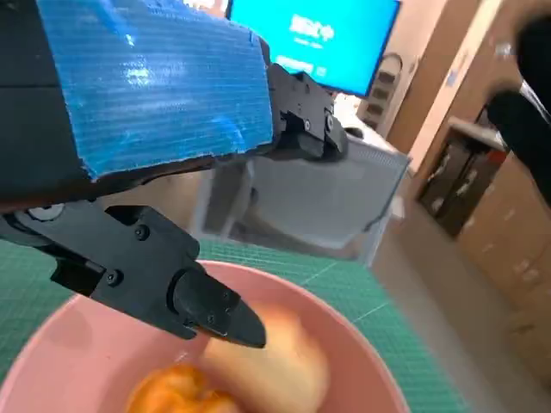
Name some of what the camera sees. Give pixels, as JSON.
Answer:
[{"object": "bread", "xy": [275, 362]}]

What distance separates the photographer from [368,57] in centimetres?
117.1

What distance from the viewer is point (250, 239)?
1171 millimetres

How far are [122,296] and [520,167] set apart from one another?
244.8 cm

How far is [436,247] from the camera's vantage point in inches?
90.37

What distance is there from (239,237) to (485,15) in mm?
3158

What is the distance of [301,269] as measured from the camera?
45.4 cm

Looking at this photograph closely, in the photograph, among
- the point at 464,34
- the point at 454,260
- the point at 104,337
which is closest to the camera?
the point at 104,337

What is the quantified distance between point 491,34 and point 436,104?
70.0 cm

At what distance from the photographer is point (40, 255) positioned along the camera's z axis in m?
0.335

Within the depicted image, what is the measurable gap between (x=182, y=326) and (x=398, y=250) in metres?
2.160

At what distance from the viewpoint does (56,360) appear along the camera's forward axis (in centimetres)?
16.3

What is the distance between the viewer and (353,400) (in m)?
0.211

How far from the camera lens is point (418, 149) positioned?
3.432 meters

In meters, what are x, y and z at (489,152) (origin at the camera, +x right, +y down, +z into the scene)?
(1.482, -0.386, 2.306)

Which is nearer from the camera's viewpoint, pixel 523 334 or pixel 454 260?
pixel 523 334

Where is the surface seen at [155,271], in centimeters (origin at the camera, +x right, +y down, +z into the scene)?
(-3.5, 1.8, 9.8)

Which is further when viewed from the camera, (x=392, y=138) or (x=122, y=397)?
(x=392, y=138)
